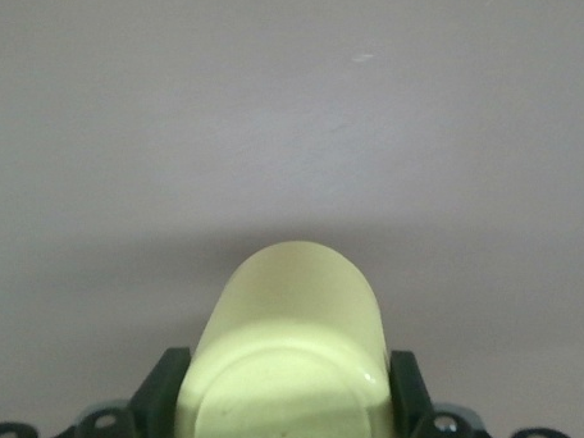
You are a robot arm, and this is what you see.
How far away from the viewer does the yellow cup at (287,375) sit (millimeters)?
124 mm
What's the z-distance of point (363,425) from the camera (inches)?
4.9 in
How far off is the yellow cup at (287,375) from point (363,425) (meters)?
0.023 m
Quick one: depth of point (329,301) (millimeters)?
147 mm
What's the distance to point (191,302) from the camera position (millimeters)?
315 mm
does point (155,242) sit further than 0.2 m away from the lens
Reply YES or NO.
YES
